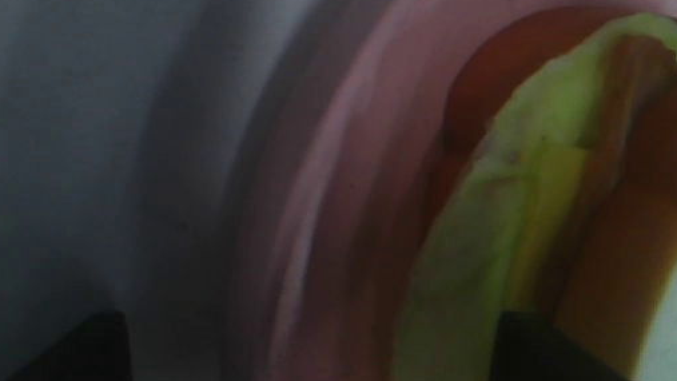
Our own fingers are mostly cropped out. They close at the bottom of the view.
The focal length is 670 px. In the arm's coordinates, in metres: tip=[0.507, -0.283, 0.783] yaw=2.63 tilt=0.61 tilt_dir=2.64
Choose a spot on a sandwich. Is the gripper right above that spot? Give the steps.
Sandwich: pixel (508, 242)
Where the gripper would land: (249, 315)
Error right in the image ≈ 0.051 m
Error up in the image ≈ 0.011 m
Image right, in the arm's axes = (cos(yaw), sin(yaw)) = (cos(2.63), sin(2.63)) = (-0.872, 0.490)
Image up, in the arm's axes = (-sin(yaw), cos(yaw)) = (-0.490, -0.872)
Move = error right * image right + error up * image up = 0.051 * (-0.872, 0.490) + 0.011 * (-0.490, -0.872) = (-0.050, 0.015) m
New position = tip + move = (0.507, -0.283) + (-0.050, 0.015) = (0.457, -0.268) m
Length of the move = sqrt((-0.050)^2 + 0.015^2) = 0.052 m
Lined up (within 0.02 m)? 0.052 >= 0.02, so no
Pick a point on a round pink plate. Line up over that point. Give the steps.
Round pink plate: pixel (334, 229)
Where the gripper would land: (249, 315)
Error right in the image ≈ 0.023 m
Error up in the image ≈ 0.013 m
Image right, in the arm's axes = (cos(yaw), sin(yaw)) = (cos(2.63), sin(2.63)) = (-0.872, 0.490)
Image up, in the arm's axes = (-sin(yaw), cos(yaw)) = (-0.490, -0.872)
Move = error right * image right + error up * image up = 0.023 * (-0.872, 0.490) + 0.013 * (-0.490, -0.872) = (-0.026, 0.000) m
New position = tip + move = (0.507, -0.283) + (-0.026, 0.000) = (0.481, -0.283) m
Length of the move = sqrt((-0.026)^2 + 0.000^2) = 0.026 m
Already lined up (within 0.02 m)? 0.026 >= 0.02, so no
